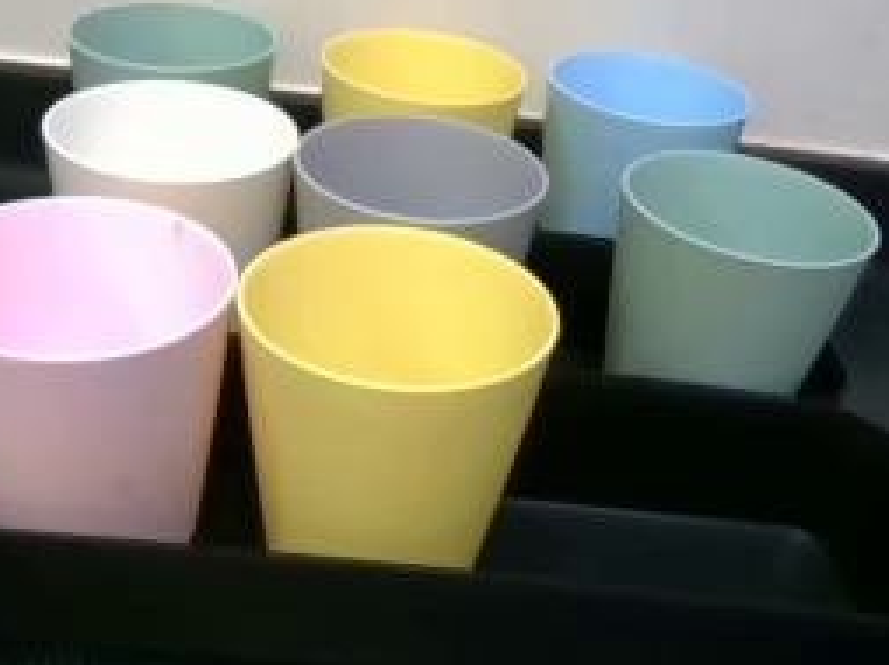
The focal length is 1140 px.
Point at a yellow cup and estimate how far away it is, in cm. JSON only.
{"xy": [393, 390], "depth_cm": 23.7}
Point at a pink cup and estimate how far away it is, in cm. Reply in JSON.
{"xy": [75, 365], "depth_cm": 23.6}
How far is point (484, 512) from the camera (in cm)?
27.6
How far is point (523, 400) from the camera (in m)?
0.253
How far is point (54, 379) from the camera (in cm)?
23.7
